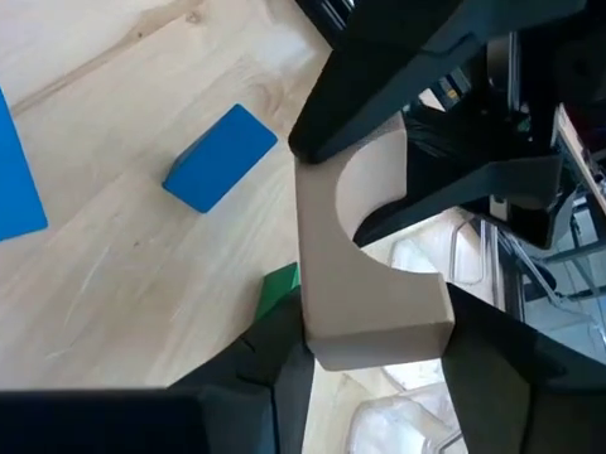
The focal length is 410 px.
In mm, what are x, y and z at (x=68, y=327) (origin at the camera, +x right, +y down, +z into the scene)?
(-99, 42, 179)

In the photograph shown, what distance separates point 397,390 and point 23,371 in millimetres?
248

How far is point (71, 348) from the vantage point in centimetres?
17.7

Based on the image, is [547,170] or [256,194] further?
[256,194]

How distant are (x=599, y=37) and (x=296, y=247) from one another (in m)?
0.212

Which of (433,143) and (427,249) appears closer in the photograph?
(433,143)

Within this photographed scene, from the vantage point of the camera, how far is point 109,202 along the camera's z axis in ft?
0.690

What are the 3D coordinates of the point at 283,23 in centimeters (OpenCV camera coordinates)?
(-1.8, -19.0, 38.3)

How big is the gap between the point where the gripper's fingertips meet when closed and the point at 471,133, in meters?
0.072

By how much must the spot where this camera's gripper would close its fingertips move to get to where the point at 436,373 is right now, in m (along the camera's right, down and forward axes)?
(0.102, 0.114, 0.254)

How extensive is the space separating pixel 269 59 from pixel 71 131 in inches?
7.44

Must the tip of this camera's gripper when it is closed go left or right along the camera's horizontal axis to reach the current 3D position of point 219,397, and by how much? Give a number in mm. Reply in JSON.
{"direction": "left", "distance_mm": 26}

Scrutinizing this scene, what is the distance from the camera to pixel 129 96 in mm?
240

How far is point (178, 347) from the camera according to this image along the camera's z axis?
8.22 inches

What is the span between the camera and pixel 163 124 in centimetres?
25.0

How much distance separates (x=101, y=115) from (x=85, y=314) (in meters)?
0.106

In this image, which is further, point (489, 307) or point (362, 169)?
point (362, 169)

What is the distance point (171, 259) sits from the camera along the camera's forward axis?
22.3 centimetres

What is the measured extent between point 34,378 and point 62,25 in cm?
17.8

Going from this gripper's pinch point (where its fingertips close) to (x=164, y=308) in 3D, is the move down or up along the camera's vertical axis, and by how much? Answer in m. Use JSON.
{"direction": "down", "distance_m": 0.022}

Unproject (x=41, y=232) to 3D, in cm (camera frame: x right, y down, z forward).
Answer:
(-11.3, 0.2, 18.5)

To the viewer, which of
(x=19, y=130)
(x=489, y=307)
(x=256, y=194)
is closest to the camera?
(x=489, y=307)

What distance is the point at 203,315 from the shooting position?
0.738 feet

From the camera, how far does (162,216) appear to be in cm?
22.8

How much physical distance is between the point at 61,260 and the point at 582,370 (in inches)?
7.69

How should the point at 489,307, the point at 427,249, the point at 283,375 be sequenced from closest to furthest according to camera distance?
the point at 283,375 → the point at 489,307 → the point at 427,249

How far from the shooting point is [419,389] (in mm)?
339
